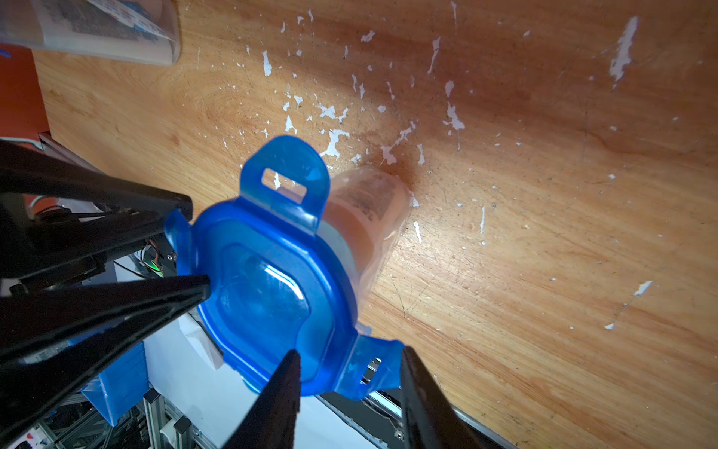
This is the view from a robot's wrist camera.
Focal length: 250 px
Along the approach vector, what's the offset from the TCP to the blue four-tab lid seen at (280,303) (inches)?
0.7 inches
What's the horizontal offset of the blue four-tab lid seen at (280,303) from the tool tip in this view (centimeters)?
Left 3.0 centimeters
